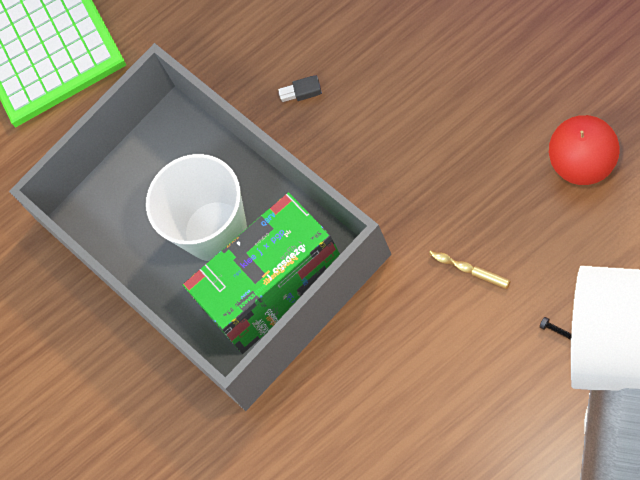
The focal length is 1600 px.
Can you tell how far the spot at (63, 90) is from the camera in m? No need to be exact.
1.6 m
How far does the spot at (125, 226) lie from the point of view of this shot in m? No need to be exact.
1.6 m
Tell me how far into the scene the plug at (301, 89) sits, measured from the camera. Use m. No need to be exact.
1.6 m
